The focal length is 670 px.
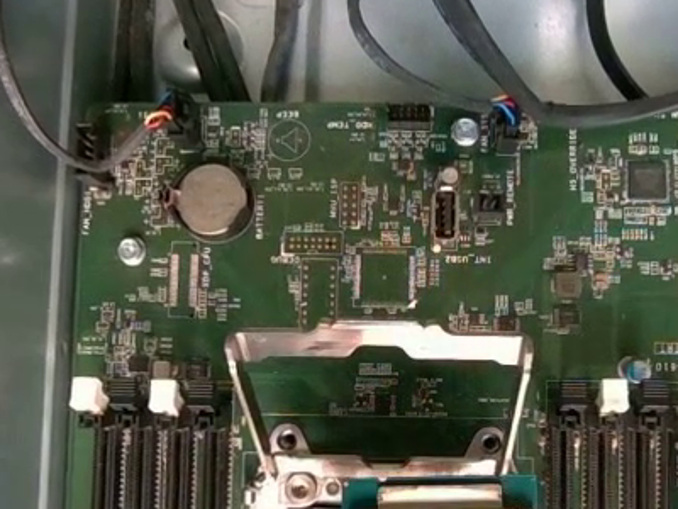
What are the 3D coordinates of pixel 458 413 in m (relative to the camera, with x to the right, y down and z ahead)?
(0.033, 0.044, 0.181)

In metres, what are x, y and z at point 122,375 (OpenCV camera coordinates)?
(-0.061, 0.035, 0.194)

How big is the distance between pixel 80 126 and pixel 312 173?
2.54 inches

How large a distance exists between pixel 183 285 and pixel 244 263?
0.018m

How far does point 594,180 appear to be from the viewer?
0.187 meters

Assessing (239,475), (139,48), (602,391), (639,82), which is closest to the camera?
(602,391)

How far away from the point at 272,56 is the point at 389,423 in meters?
0.119

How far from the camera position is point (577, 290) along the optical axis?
0.182m

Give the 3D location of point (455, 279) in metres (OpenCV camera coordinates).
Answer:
(0.033, 0.007, 0.187)

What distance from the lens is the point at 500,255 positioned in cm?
18.7

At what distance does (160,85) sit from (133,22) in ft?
0.071

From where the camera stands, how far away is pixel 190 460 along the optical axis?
0.185 meters

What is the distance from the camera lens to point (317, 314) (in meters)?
0.190

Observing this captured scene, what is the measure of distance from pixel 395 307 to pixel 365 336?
0.012 meters

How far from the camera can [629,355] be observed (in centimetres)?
17.8

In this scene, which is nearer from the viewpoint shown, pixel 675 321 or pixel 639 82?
pixel 675 321

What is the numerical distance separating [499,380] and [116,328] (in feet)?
0.358

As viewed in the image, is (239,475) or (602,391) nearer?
(602,391)

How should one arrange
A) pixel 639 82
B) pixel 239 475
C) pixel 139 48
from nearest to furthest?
pixel 239 475 → pixel 639 82 → pixel 139 48

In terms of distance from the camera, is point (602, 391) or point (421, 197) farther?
point (421, 197)

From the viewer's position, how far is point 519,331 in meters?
0.185

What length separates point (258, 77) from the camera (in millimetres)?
222

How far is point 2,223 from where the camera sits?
172 mm
